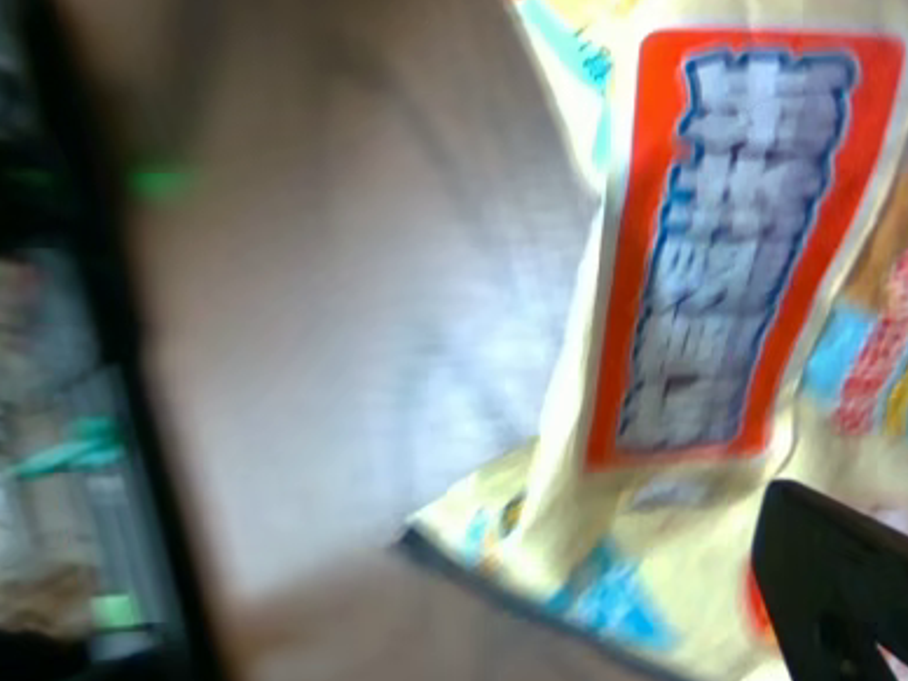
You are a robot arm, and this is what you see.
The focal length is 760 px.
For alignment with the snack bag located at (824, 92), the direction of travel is right.
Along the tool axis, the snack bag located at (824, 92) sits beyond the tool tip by 56 mm.
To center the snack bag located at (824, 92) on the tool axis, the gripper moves 79 mm to the right and 49 mm up.
